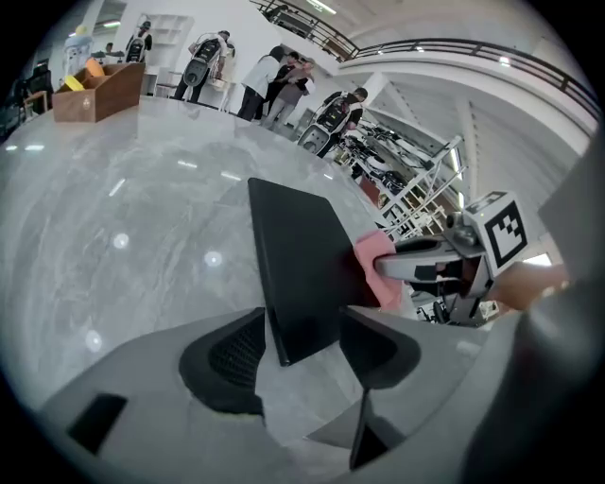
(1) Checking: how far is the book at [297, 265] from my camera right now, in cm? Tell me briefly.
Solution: Looks like 14.9 centimeters.
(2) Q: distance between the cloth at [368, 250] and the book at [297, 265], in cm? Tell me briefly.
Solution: Approximately 10.0 centimeters.
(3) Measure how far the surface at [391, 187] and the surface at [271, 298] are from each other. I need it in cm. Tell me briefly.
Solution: approx 200.4 centimeters
